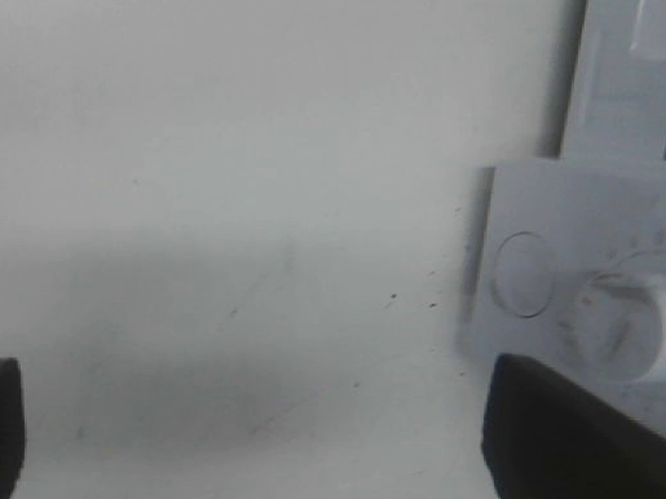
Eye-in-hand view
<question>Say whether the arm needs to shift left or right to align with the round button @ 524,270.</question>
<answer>right</answer>
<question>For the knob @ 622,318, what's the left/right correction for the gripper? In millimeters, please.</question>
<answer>right 123 mm</answer>
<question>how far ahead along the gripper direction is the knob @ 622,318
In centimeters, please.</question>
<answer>8.8 cm</answer>
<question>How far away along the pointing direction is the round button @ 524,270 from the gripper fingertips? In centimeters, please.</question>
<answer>15.6 cm</answer>
